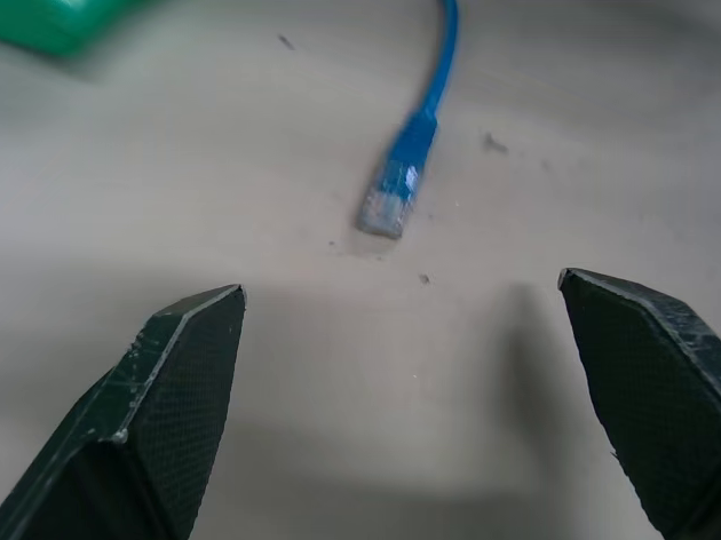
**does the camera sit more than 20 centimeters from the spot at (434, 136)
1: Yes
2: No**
2

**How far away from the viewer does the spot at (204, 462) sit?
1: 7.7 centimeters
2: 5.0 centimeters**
1

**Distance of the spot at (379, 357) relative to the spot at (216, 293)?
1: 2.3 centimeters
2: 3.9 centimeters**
2

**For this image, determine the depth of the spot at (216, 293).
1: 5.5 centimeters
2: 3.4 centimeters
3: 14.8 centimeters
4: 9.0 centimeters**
4

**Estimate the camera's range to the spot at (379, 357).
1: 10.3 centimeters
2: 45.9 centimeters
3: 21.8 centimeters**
1

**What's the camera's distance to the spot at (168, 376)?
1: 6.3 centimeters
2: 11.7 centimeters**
1

